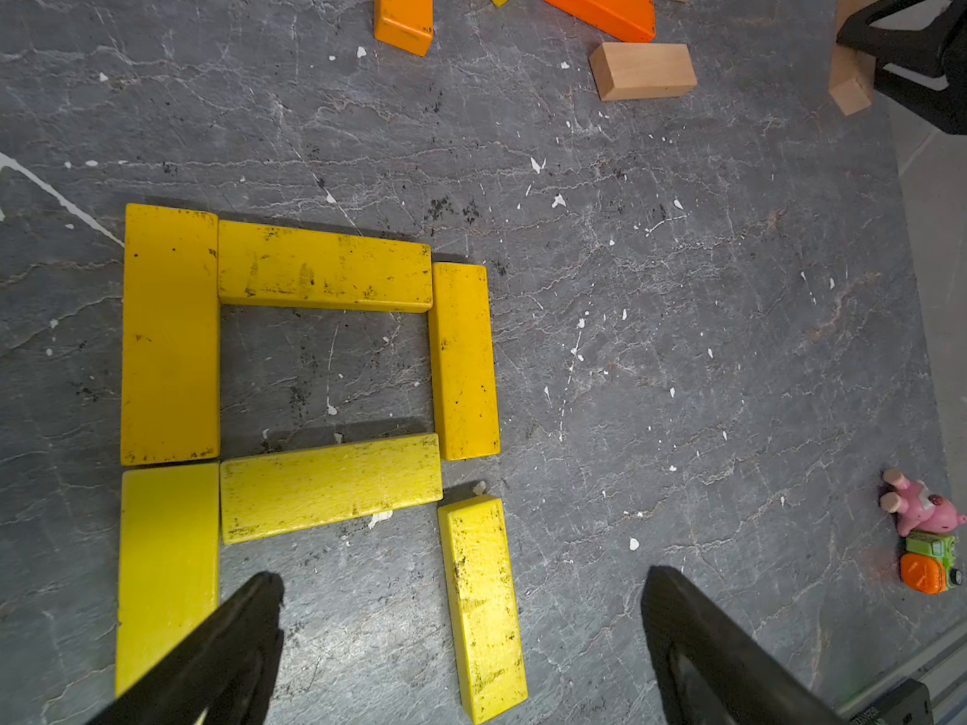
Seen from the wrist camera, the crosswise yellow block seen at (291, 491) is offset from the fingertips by 3 in left.
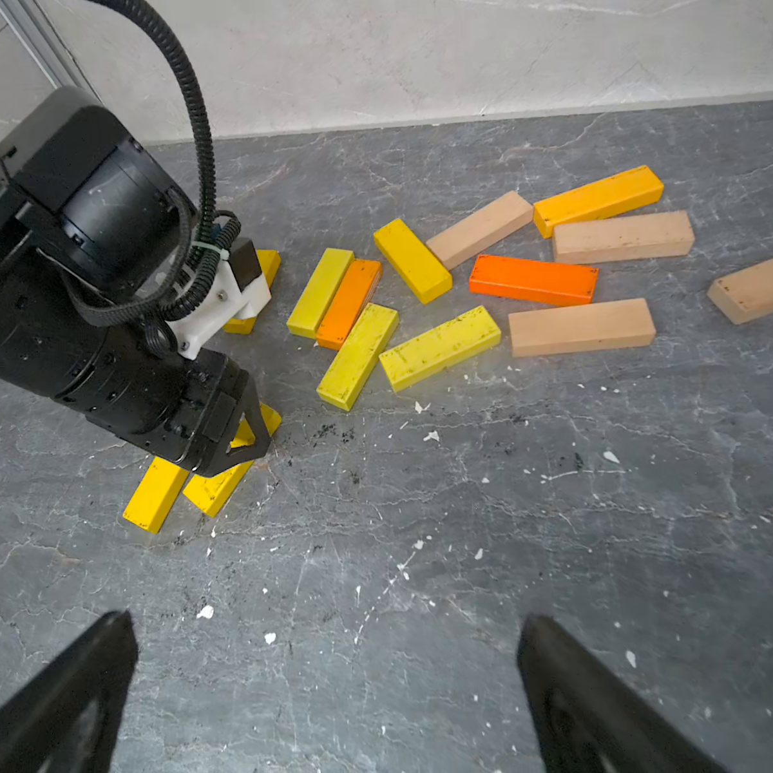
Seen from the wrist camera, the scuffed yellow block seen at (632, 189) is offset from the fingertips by 10 in right.
